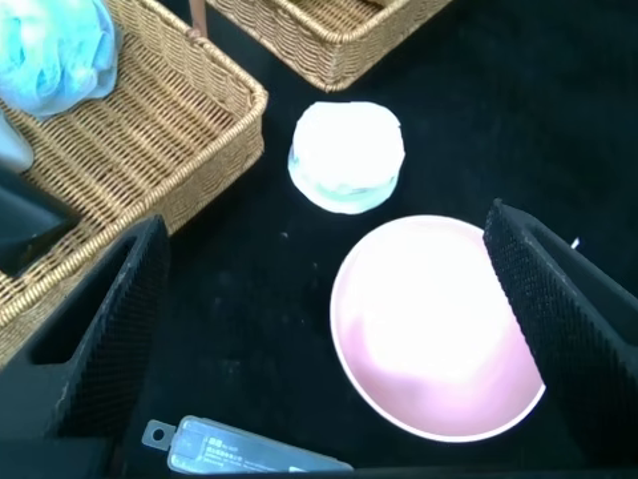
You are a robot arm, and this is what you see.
- Now determine: the spot at pixel (343, 185) or the spot at pixel (495, 143), which is farther from the camera?
- The spot at pixel (495, 143).
- the spot at pixel (560, 196) vs the spot at pixel (269, 261), which is further away
- The spot at pixel (560, 196).
- From this vantage point, how far off is the spot at pixel (501, 133)?
- Approximately 441 millimeters.
- Estimate depth: the spot at pixel (84, 41).
- Approximately 306 millimeters.
- Quick one: depth of the spot at pixel (233, 77)?
- Approximately 354 millimeters.
- distance the spot at pixel (501, 133) and the spot at pixel (343, 185)
- Approximately 192 millimeters.
- In three-dimensional space, how far apart are the spot at pixel (560, 196) and the spot at pixel (495, 143)?
- Approximately 78 millimeters.
